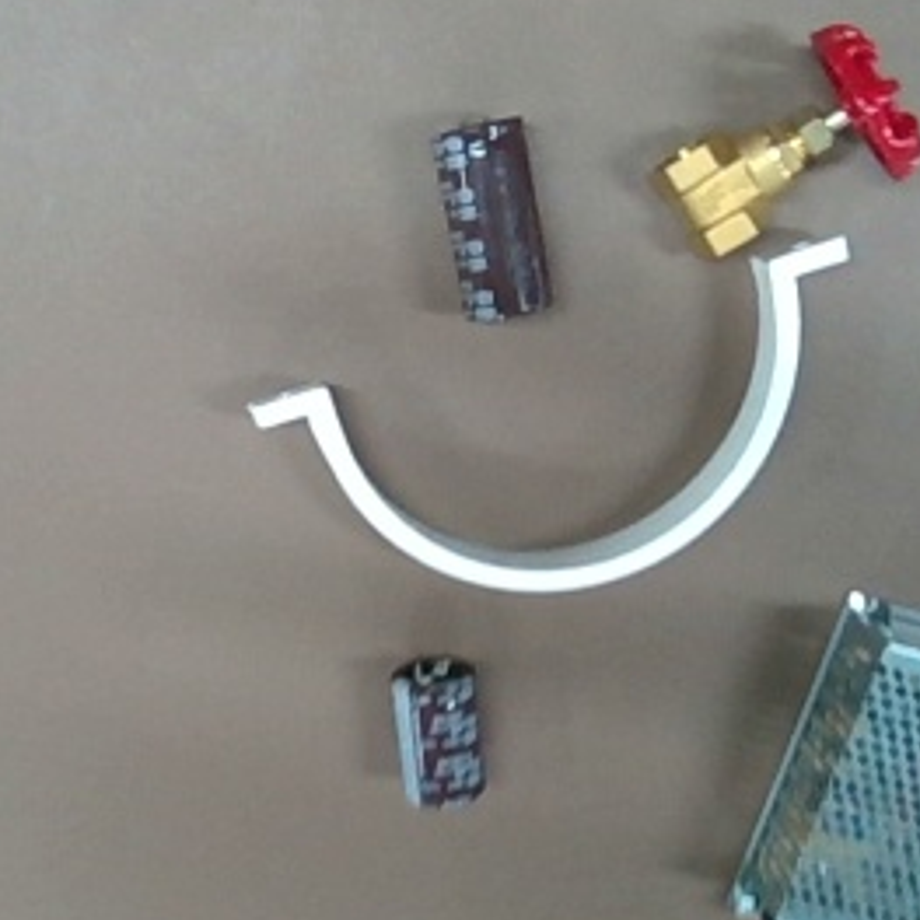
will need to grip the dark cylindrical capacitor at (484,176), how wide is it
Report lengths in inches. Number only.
1.1
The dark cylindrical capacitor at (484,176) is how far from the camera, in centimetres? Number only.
42.4
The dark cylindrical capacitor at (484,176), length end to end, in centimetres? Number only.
6.0
